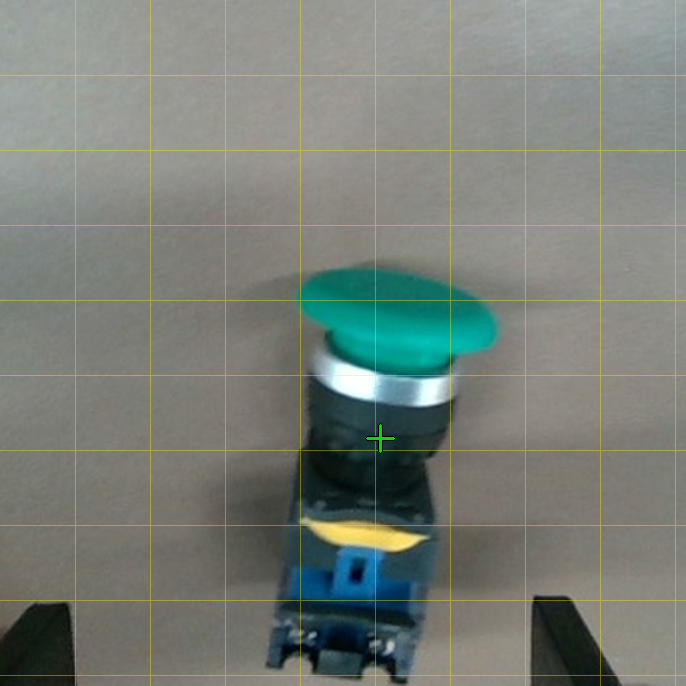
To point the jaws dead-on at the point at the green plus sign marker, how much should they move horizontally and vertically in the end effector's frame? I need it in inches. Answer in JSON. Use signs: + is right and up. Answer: {"right_in": 0.6, "up_in": 1.7}
